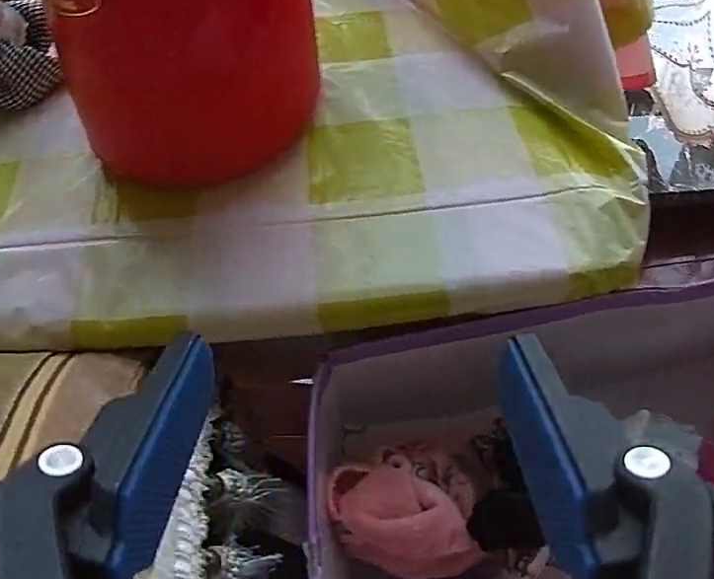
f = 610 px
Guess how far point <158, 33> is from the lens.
Point <158, 33> sits 219mm from the camera.
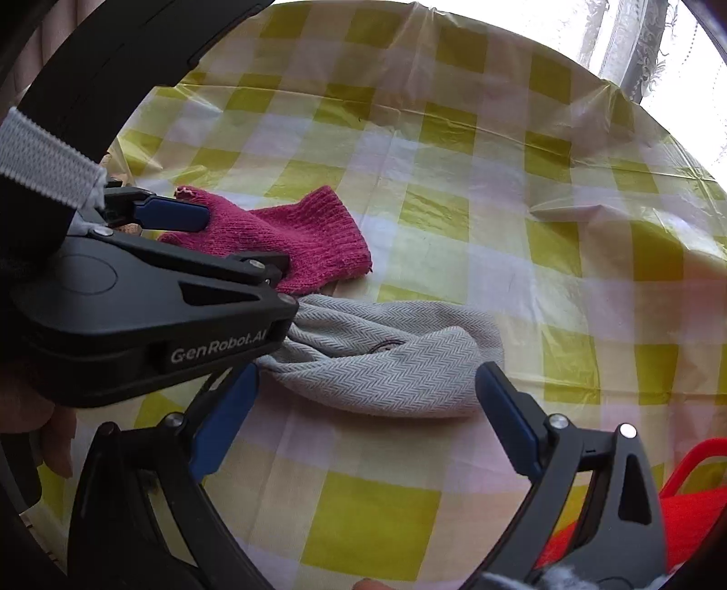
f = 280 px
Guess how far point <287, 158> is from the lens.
Point <287, 158> sits 240mm from the camera.
